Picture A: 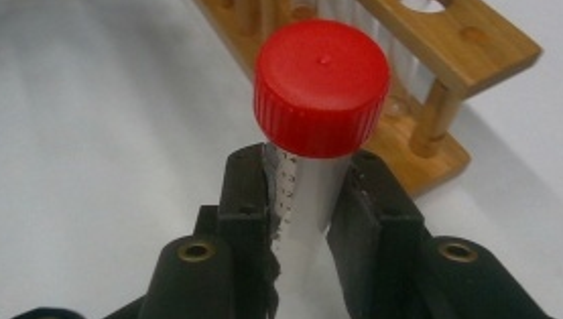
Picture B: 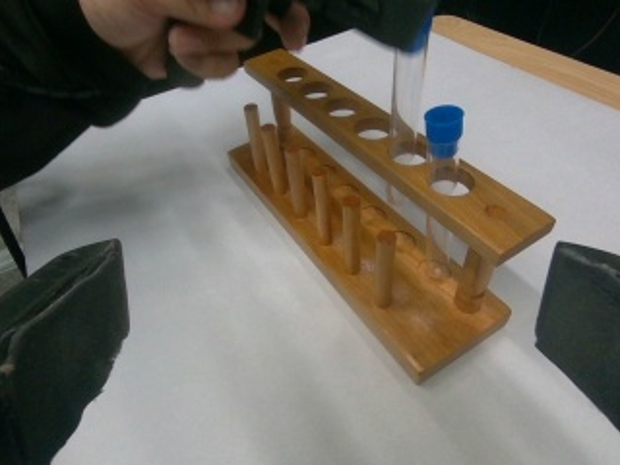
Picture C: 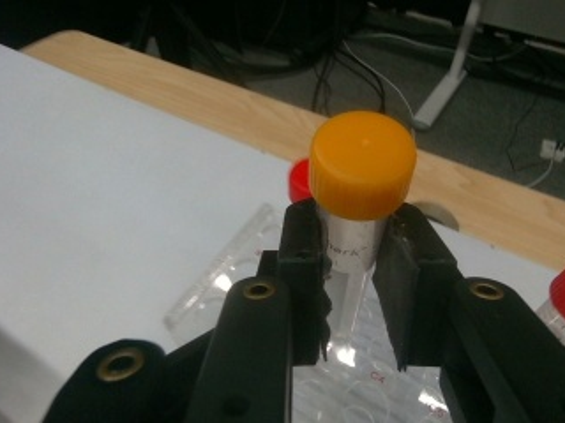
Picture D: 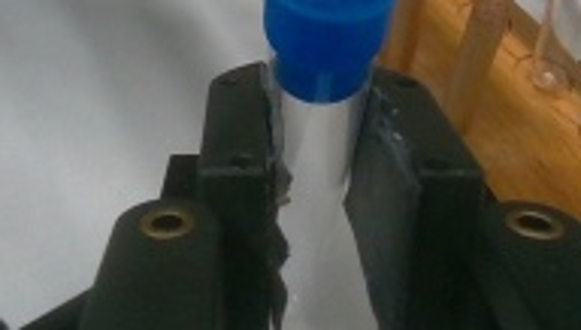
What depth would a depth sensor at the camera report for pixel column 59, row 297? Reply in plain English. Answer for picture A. Relative to the camera, pixel column 59, row 297 sits at a depth of 0.196 metres.
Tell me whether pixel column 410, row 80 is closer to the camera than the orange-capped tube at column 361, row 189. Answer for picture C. No.
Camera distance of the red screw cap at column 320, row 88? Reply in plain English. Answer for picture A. The red screw cap at column 320, row 88 is at a depth of 0.059 metres.
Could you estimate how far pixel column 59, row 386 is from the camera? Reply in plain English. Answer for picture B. The z-distance from the camera to pixel column 59, row 386 is 0.064 metres.
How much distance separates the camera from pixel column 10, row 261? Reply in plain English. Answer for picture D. From where the picture was taken, pixel column 10, row 261 is about 0.211 metres away.
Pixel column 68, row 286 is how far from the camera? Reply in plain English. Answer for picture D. The camera depth at pixel column 68, row 286 is 0.208 metres.
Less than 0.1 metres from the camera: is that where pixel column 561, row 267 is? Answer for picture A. No.
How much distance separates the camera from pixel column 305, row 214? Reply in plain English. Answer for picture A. The camera sees pixel column 305, row 214 at a depth of 0.084 metres.
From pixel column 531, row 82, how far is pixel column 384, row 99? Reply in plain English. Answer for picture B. The straight-line distance between pixel column 531, row 82 and pixel column 384, row 99 is 0.149 metres.
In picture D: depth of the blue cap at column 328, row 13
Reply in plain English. The blue cap at column 328, row 13 is at a depth of 0.062 metres.
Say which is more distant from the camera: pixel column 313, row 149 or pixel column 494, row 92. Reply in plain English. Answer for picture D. Between pixel column 313, row 149 and pixel column 494, row 92, the object deeper in the scene is pixel column 494, row 92.
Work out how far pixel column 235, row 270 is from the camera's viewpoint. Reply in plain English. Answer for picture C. From where the picture was taken, pixel column 235, row 270 is about 0.184 metres away.
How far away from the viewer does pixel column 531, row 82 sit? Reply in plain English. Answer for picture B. The camera sees pixel column 531, row 82 at a depth of 0.434 metres.
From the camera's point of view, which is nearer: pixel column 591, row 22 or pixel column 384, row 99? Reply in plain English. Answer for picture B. Looking at pixel column 591, row 22 and pixel column 384, row 99, the camera sits closer to pixel column 384, row 99.
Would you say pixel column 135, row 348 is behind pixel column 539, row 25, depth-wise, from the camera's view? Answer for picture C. No.
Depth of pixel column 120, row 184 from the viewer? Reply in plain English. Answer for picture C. The range from the camera to pixel column 120, row 184 is 0.326 metres.
